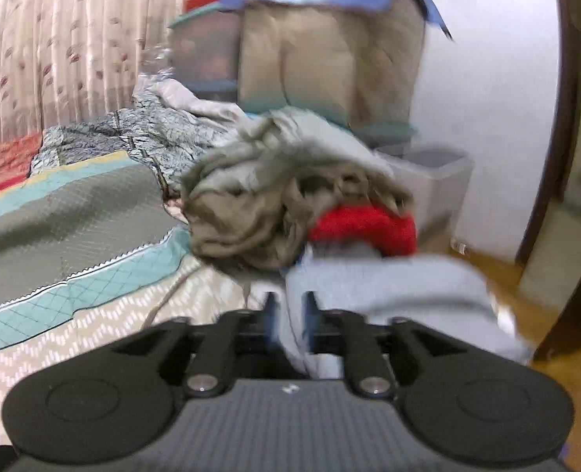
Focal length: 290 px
**Depth-wise, the red garment at 365,224 or the pale blue-grey cloth at 392,287: which comes first?**
The pale blue-grey cloth

**What's the front-to-back distance from pixel 357,55 to pixel 155,31, relative to the camera? (in metres)**
0.475 meters

**How far away does pixel 92,55 sit from the point where this was shot? (in metres)**
0.842 meters

**Which is farther from the spot the photo was taken from, pixel 536,217 or pixel 107,236?**
Pixel 536,217

**Report the depth value at pixel 430,87. (in metres)**
1.109 meters

